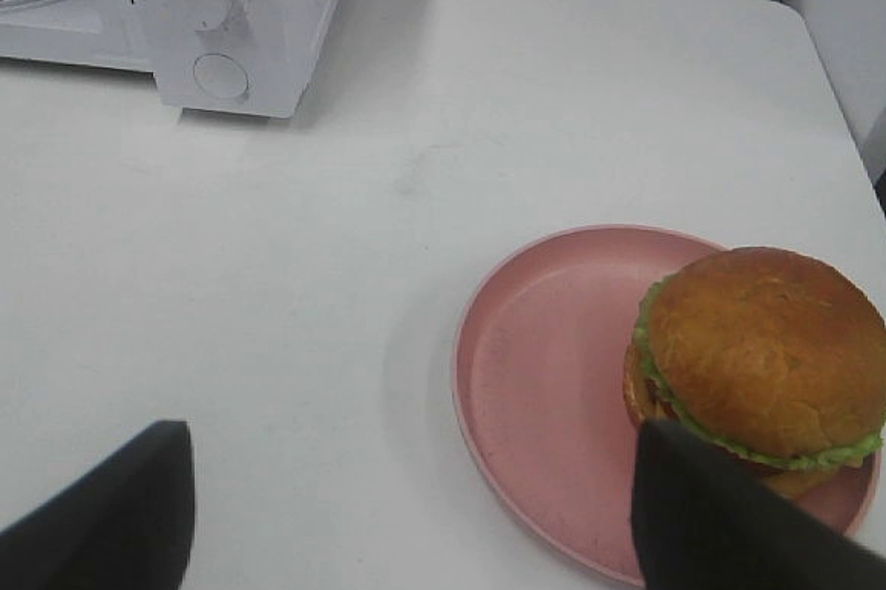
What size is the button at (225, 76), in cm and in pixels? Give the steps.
True size ≈ 3.5 cm
Opposite edges: (195, 76), (247, 76)
Apparent size = 247 − 195 = 52 px
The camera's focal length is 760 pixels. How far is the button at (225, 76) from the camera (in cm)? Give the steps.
Distance = focal length × true size ÷ apparent size = 760 × 3.5 ÷ 52 = 51.2 cm
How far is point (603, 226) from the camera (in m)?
0.443
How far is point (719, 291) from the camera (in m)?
0.329
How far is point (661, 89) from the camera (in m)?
0.582
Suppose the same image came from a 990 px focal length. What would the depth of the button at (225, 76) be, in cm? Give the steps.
Distance = focal length × true size ÷ apparent size = 990 × 3.5 ÷ 52 = 66.6 cm
